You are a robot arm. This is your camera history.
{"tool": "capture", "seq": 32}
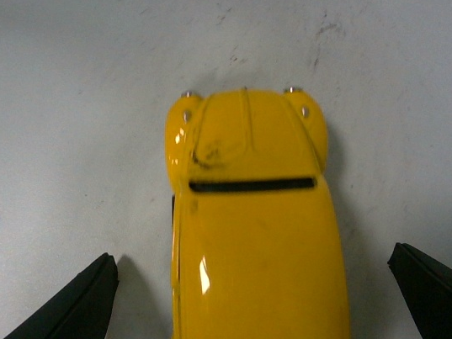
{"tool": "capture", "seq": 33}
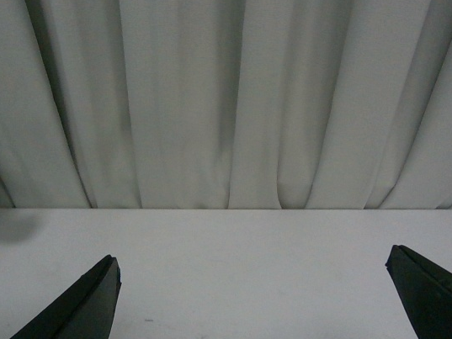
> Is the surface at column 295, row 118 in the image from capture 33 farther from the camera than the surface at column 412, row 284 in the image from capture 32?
Yes.
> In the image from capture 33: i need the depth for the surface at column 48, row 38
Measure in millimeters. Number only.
421
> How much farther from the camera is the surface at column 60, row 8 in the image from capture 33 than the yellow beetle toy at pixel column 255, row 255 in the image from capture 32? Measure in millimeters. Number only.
301
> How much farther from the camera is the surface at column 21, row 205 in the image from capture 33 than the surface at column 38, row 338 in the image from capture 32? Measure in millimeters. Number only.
494
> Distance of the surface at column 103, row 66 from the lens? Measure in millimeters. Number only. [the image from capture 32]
123
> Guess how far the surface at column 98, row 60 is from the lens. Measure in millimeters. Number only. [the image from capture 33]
426
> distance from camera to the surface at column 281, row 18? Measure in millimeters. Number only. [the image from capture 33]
385
